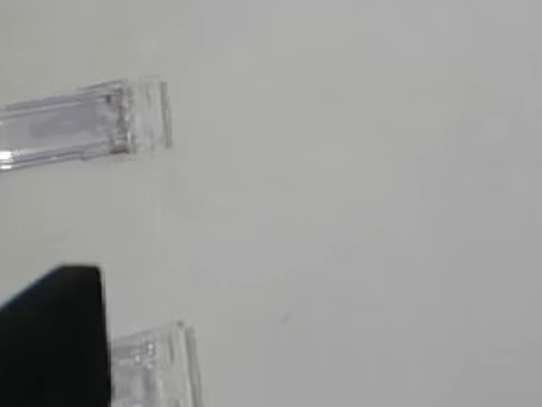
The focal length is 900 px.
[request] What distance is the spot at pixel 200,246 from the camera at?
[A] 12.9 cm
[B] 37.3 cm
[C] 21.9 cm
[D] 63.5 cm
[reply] B
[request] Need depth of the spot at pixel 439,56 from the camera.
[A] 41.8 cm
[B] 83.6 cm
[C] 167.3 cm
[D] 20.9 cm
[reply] A
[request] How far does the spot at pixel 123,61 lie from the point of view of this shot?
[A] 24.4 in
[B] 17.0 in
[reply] B
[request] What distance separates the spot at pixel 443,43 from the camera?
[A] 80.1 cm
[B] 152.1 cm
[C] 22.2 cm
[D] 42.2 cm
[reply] D
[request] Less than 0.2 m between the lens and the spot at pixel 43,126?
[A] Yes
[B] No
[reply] B
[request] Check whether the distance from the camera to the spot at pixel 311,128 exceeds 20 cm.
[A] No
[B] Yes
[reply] B
